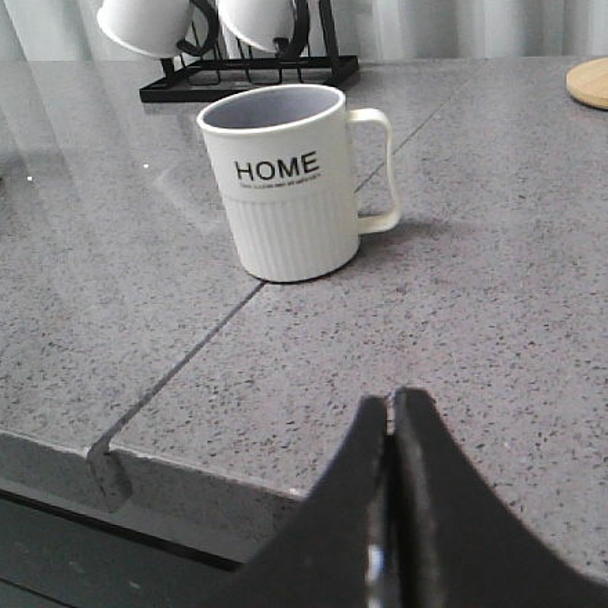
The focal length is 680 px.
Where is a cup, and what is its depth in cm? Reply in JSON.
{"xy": [277, 141], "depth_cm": 34.9}
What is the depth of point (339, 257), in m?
0.401
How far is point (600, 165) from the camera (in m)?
0.498
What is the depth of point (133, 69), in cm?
94.4
